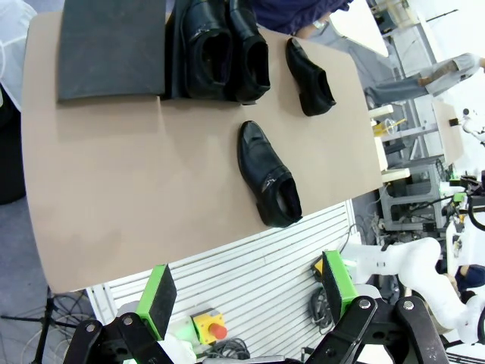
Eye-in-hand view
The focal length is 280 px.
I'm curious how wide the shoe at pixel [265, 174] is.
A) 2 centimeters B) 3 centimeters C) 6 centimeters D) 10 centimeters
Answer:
D) 10 centimeters
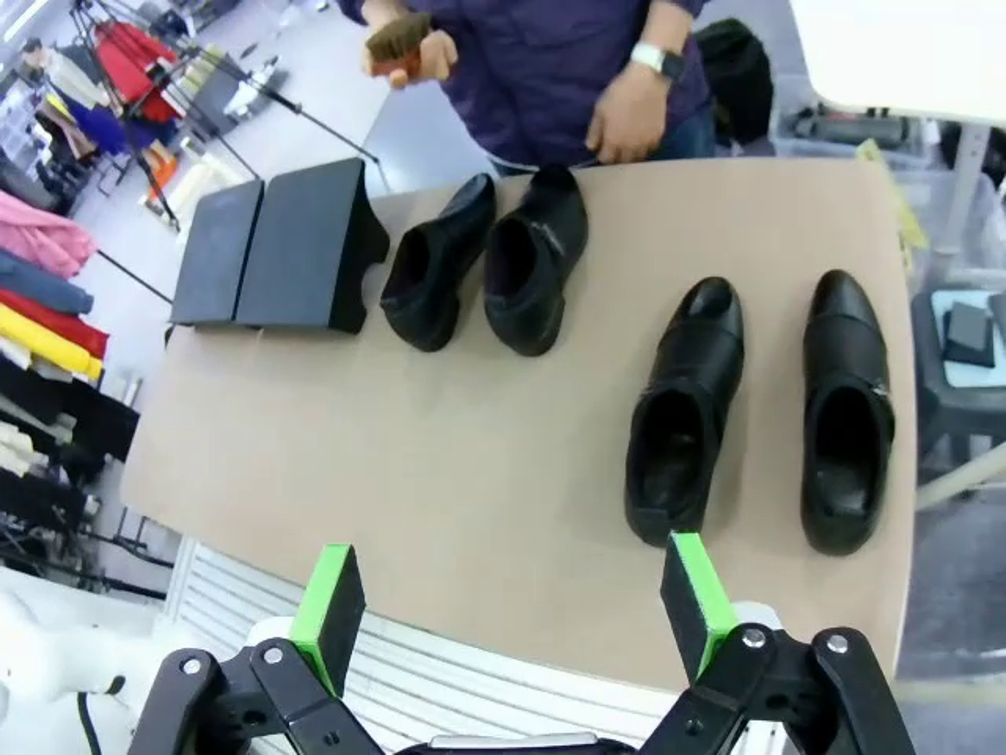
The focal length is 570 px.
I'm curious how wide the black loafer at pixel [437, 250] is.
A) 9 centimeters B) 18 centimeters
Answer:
A) 9 centimeters
